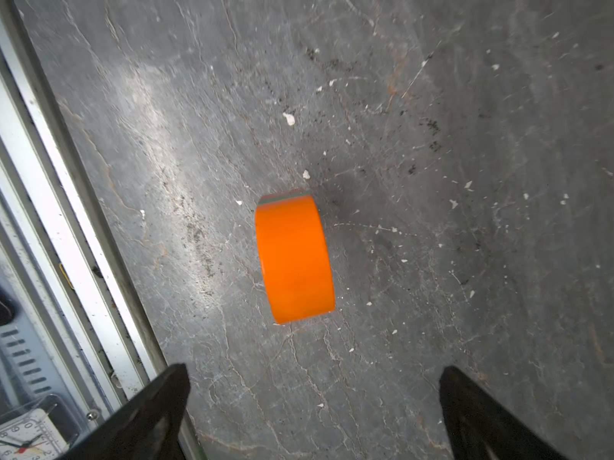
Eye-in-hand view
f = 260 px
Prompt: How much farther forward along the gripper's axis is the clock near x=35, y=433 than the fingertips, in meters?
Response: 0.078

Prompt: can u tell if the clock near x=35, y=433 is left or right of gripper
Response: left

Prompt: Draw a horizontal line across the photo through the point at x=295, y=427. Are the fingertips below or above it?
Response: above

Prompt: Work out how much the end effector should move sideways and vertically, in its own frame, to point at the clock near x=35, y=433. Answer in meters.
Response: 0.278 to the left and 0.192 down

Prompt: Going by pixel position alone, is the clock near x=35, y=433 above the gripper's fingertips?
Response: no

